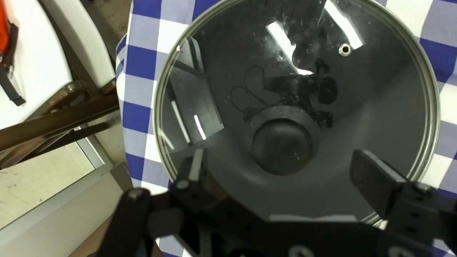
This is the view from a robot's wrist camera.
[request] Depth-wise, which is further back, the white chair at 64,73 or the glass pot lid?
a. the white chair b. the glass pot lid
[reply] a
